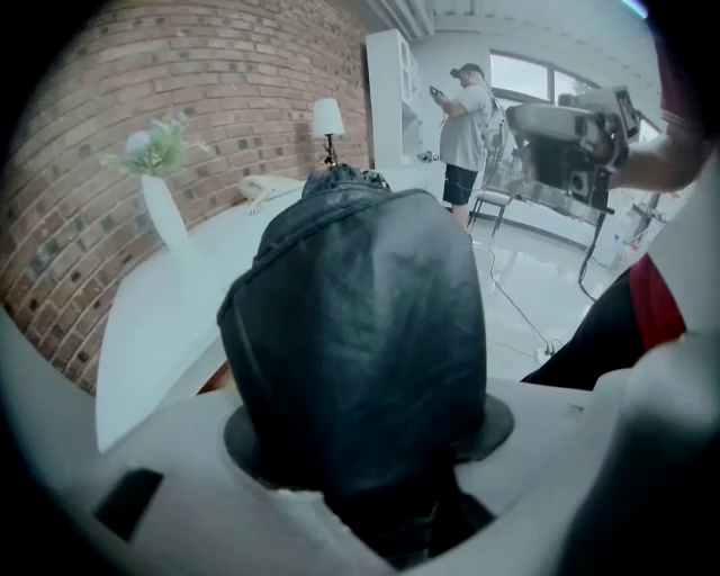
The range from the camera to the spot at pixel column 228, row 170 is 0.48 metres.
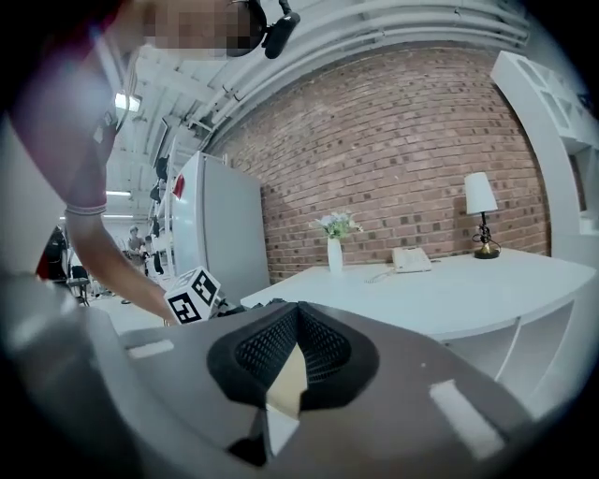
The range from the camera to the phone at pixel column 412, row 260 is 0.54 metres.
